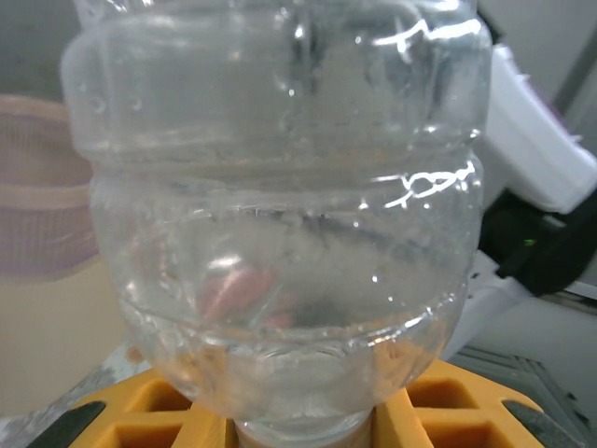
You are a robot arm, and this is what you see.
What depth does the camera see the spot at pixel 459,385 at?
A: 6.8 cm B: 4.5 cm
A
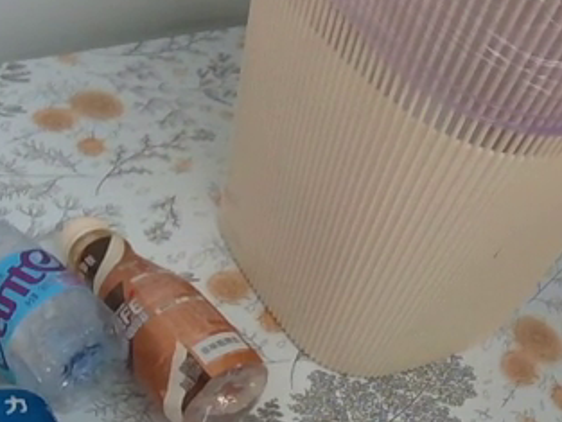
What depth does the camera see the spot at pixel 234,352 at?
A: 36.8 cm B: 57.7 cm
A
